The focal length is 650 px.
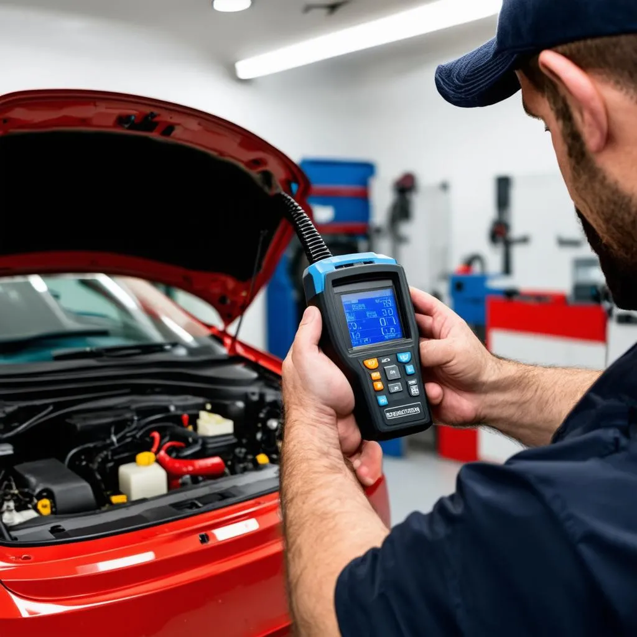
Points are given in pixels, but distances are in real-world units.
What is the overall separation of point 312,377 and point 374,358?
0.41 ft

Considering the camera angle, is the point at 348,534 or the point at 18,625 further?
the point at 18,625

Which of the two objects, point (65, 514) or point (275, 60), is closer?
point (65, 514)

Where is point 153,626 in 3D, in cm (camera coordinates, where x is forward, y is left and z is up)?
(113, 28, -53)

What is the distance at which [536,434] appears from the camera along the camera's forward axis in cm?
118

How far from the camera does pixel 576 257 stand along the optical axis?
4.08 m

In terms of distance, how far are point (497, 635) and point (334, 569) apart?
0.58 feet

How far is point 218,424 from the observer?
177 centimetres

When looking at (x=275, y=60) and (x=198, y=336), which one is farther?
(x=275, y=60)

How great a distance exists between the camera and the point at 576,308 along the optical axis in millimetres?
3156

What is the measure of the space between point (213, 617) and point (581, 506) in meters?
0.83

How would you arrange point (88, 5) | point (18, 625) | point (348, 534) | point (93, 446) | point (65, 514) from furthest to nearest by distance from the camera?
point (88, 5), point (93, 446), point (65, 514), point (18, 625), point (348, 534)

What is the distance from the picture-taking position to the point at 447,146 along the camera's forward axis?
16.7ft

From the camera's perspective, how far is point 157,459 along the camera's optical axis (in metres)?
1.67

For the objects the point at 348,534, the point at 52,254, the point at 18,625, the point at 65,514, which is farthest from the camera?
the point at 52,254

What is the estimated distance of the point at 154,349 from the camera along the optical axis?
2.10 m

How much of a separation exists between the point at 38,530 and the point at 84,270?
99 centimetres

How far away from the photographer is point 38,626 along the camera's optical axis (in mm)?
1051

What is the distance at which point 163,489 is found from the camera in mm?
1600

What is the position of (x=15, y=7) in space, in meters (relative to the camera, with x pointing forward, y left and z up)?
(4.19, 1.94, 1.99)

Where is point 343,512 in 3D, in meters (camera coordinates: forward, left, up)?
(0.75, -0.03, -0.22)

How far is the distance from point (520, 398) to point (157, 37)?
4.47m

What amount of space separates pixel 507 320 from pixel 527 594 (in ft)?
10.0
